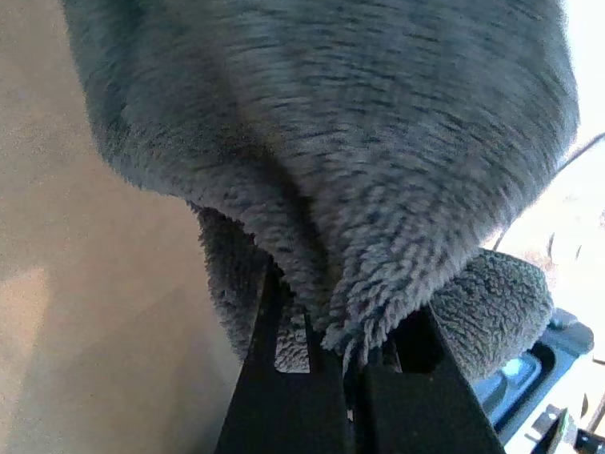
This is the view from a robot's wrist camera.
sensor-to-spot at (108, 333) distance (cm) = 34.3
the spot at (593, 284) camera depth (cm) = 121.4
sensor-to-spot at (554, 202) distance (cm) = 85.0
